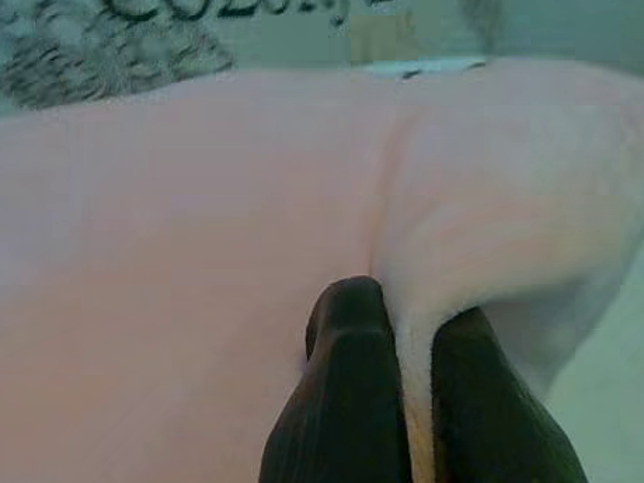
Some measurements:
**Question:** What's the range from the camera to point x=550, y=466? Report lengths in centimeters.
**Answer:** approx. 5.7 cm

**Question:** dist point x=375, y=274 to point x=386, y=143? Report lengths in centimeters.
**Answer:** approx. 6.2 cm

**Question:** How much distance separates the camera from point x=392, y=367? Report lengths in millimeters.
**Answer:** approx. 67 mm

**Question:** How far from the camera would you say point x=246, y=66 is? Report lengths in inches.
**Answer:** approx. 17.8 in

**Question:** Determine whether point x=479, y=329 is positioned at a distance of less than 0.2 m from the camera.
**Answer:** yes

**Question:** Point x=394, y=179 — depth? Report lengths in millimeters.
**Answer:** approx. 124 mm

